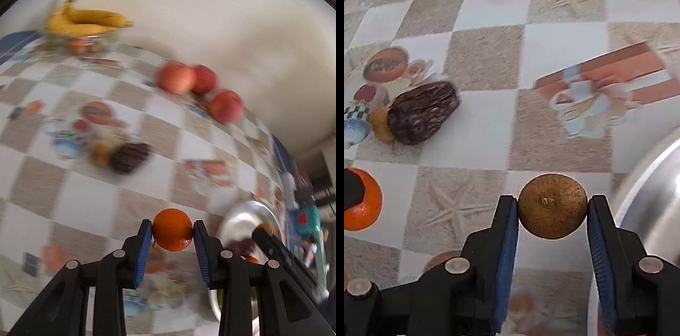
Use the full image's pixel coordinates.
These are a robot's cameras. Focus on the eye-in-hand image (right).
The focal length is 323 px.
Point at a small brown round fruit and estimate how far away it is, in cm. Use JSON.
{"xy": [552, 206], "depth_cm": 11.5}
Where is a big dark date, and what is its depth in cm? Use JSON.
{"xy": [422, 112], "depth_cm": 20.2}
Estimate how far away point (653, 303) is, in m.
0.068
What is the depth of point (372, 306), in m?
0.060
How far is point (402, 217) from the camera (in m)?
0.193
